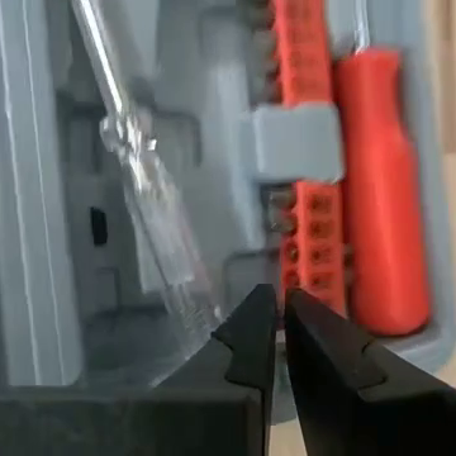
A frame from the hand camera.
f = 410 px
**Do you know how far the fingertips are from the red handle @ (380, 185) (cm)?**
4.8 cm.

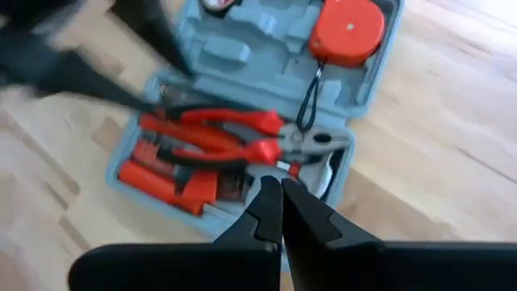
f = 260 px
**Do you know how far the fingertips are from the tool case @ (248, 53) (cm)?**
18.6 cm.

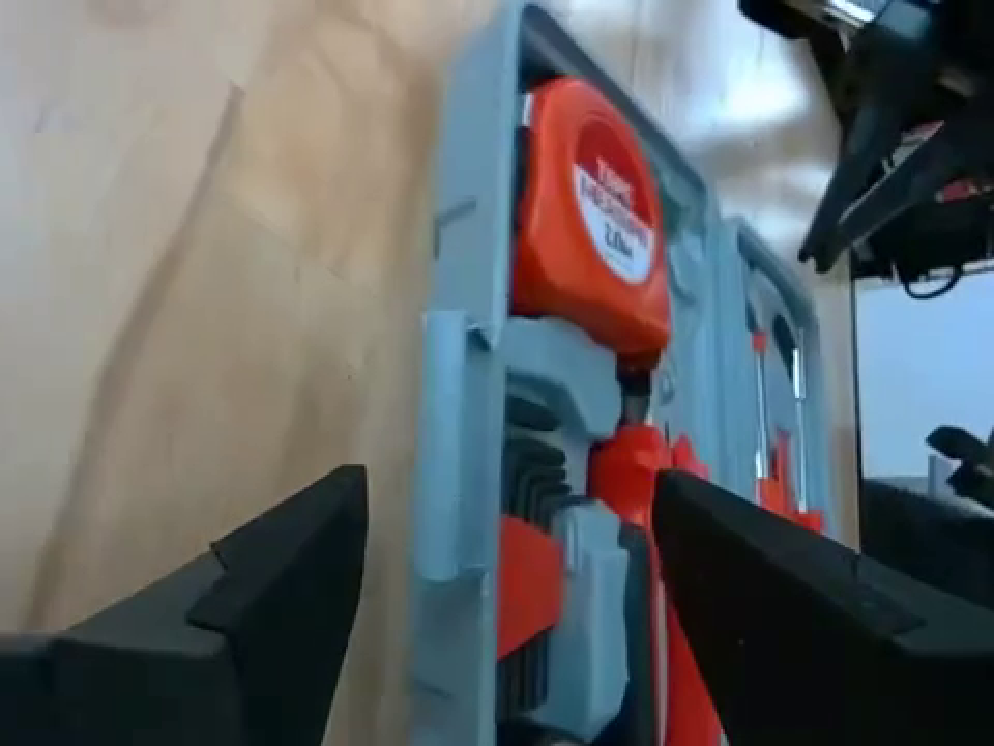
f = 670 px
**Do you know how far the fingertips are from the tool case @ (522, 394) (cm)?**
3.2 cm.

